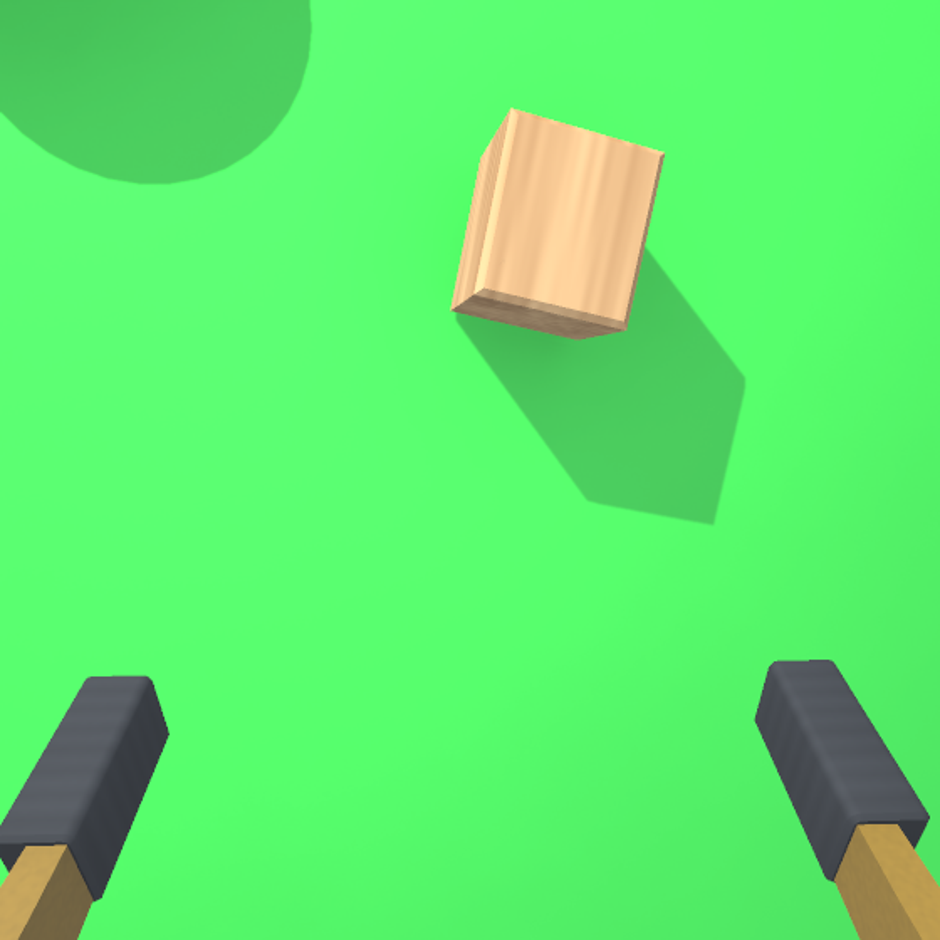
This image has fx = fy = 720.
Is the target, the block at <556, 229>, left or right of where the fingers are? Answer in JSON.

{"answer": "right"}

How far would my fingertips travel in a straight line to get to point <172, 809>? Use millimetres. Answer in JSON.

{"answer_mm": 115}

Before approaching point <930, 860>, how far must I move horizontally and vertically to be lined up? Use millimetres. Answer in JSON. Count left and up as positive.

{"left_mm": -134, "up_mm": -130}

